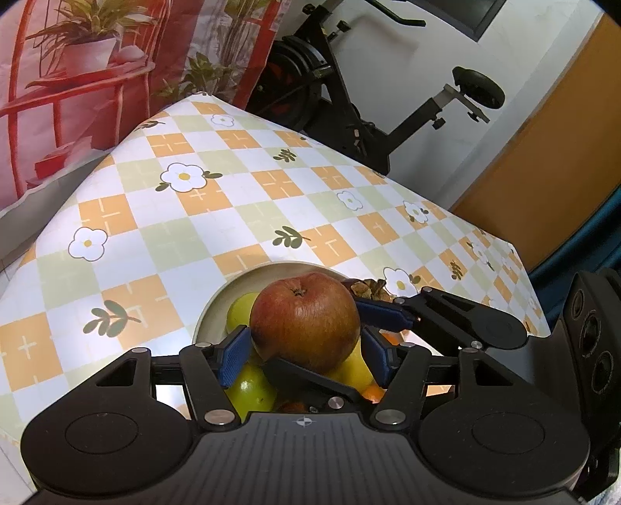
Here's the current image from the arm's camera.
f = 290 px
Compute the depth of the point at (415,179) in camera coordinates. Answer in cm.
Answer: 126.8
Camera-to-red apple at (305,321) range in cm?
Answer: 13.6
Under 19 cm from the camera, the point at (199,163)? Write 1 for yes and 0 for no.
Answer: 0
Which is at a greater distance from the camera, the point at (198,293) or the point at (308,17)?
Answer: point at (308,17)
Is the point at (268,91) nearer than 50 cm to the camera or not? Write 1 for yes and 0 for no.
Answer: 0
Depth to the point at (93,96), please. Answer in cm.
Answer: 47.1
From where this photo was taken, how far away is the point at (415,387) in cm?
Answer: 7.0
